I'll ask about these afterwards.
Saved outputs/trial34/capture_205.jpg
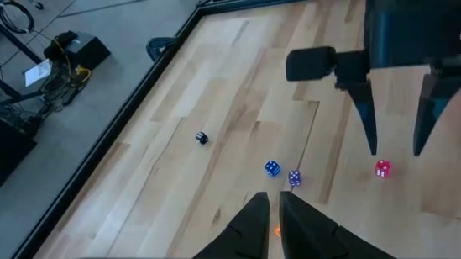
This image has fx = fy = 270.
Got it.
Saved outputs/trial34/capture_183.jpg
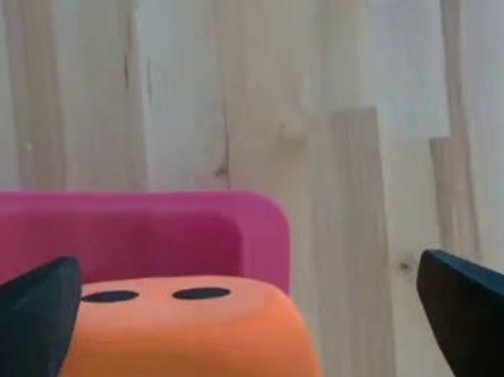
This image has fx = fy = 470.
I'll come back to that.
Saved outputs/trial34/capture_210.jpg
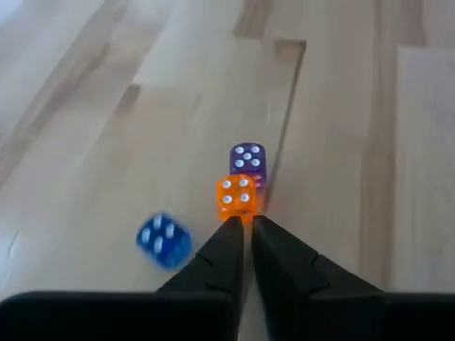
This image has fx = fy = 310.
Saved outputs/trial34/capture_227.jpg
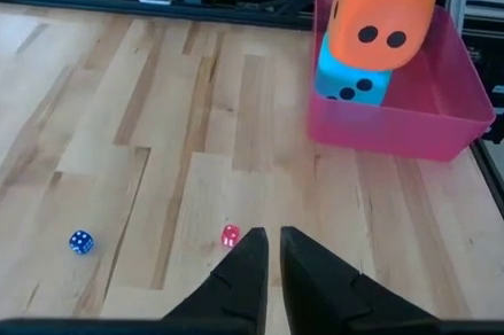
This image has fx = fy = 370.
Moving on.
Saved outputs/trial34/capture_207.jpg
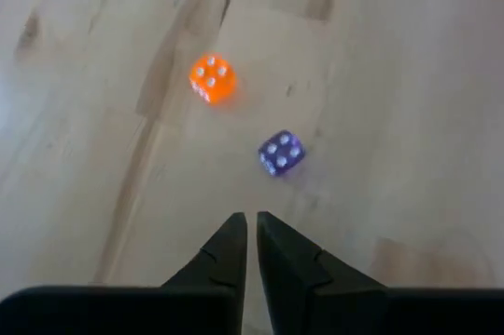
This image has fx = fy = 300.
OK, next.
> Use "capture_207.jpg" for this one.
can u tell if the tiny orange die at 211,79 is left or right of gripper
Left.
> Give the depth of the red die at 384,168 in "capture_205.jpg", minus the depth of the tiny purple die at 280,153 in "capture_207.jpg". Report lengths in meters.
0.179 meters.
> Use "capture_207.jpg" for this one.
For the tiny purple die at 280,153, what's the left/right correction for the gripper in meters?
Right by 0.011 meters.
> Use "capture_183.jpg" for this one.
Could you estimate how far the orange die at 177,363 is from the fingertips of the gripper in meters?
0.027 meters.
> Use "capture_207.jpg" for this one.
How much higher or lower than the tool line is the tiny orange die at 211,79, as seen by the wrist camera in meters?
Up by 0.049 meters.
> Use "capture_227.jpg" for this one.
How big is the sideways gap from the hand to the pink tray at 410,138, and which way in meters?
Right by 0.168 meters.
